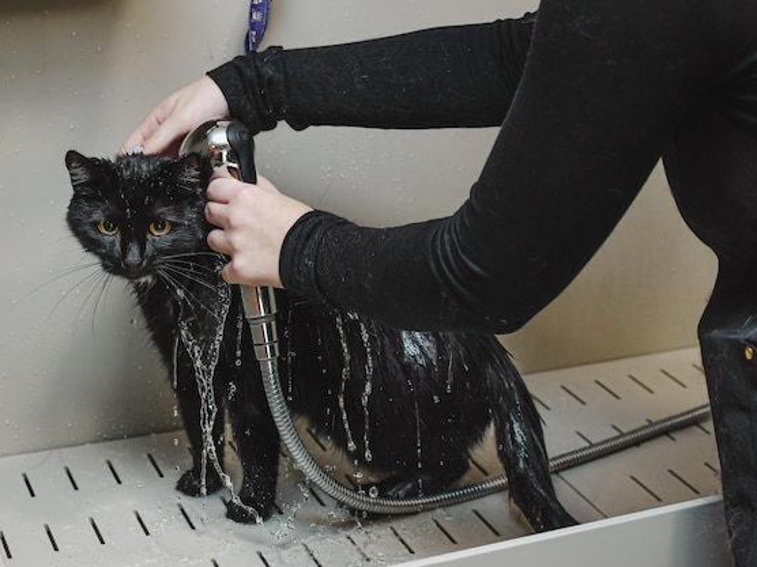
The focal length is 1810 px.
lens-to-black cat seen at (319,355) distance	1.4 m
